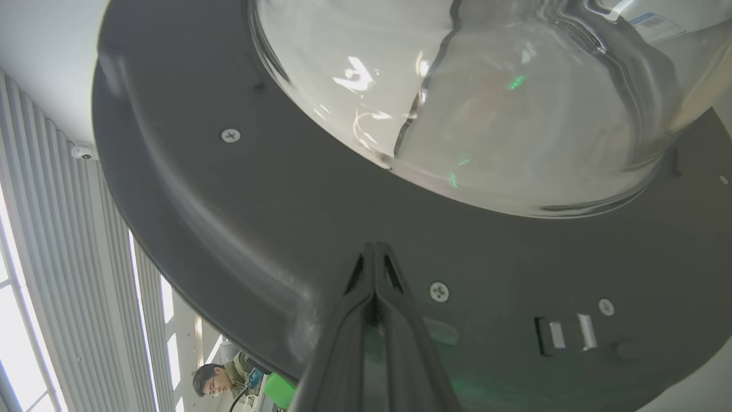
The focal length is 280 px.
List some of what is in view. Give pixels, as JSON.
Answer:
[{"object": "person", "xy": [217, 381]}, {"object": "glass bowl", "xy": [485, 102]}]

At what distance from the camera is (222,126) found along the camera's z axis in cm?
12.8

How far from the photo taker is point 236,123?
0.130 m

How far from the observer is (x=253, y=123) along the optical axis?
133 millimetres
